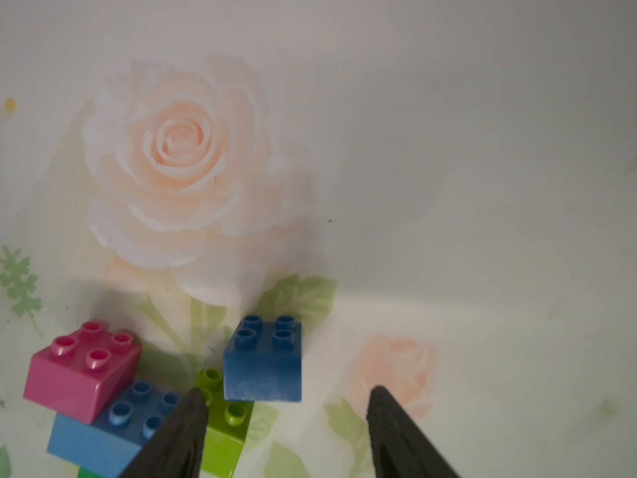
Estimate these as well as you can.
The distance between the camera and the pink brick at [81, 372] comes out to thirteen centimetres.
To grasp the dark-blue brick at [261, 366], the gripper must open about three centimetres.
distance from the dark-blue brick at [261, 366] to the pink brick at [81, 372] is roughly nine centimetres
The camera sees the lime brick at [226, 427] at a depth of thirteen centimetres.
